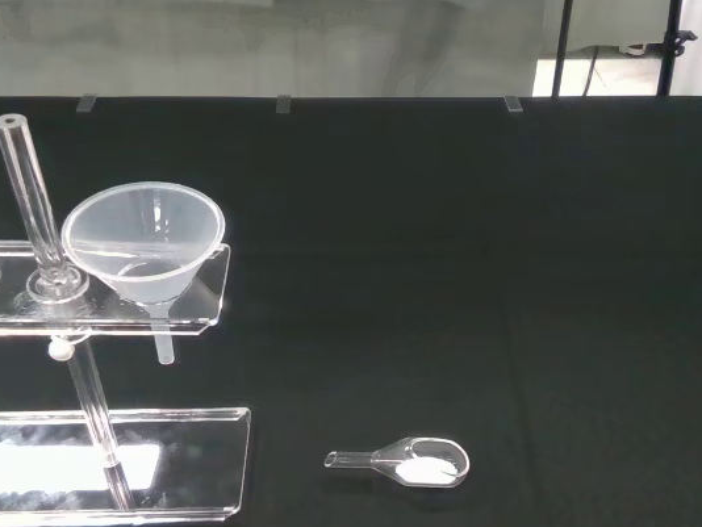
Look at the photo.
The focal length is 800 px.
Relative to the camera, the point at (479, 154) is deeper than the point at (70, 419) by 319 mm.
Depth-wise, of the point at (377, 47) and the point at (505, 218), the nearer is the point at (505, 218).
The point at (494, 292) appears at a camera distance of 758 mm.
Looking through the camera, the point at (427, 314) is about 732 mm away.
